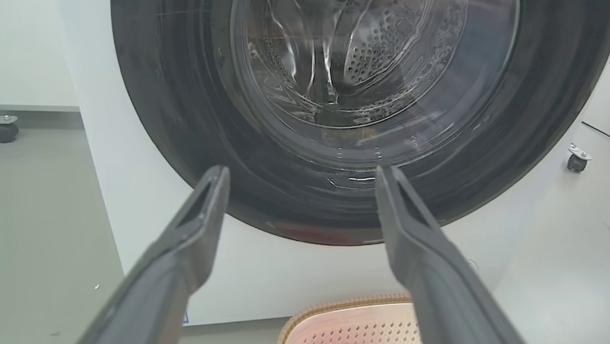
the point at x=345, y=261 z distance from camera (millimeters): 563
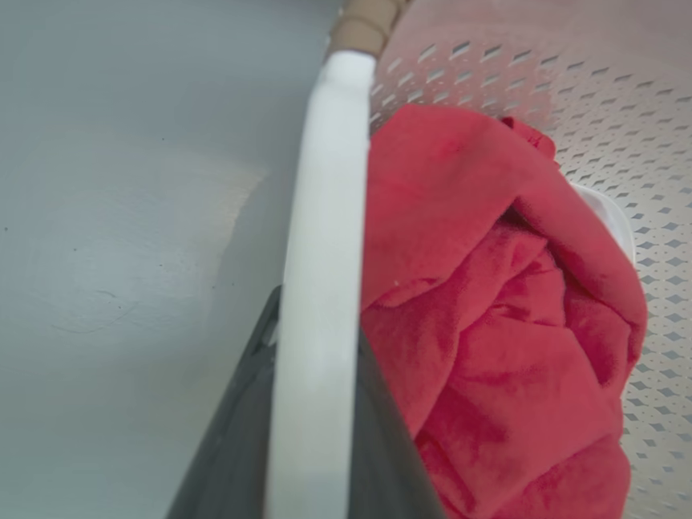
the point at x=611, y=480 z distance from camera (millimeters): 139
